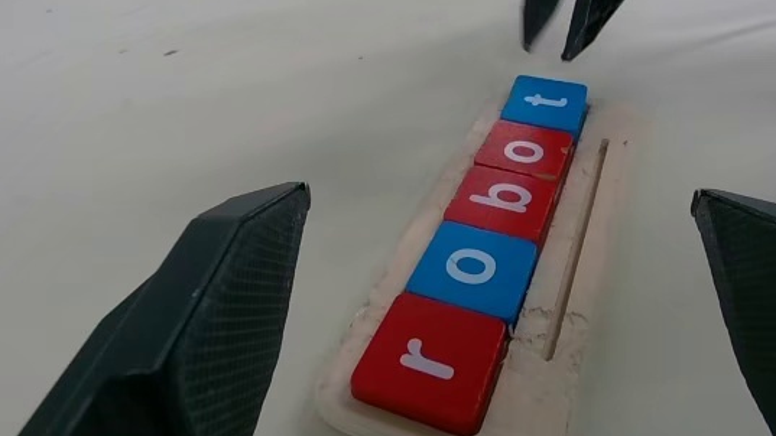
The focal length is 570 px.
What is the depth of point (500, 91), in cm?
29.4
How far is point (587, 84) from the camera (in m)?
0.30
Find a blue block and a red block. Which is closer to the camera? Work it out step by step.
Blue block: at (477, 269), depth ≈ 17.7 cm
Red block: at (428, 365), depth ≈ 14.9 cm
Comparison: 14.9 < 17.7
Closer to the camera: red block
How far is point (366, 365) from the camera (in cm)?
15.0
